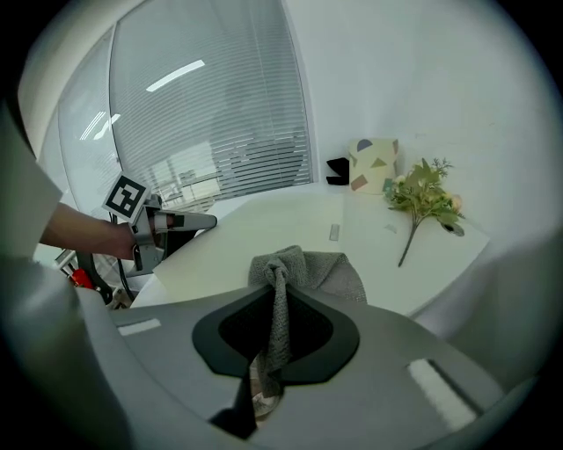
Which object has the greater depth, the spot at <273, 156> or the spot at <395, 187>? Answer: Probably the spot at <273, 156>.
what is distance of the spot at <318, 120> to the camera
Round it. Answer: Close to 49cm.
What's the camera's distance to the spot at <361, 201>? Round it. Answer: 37cm or so.
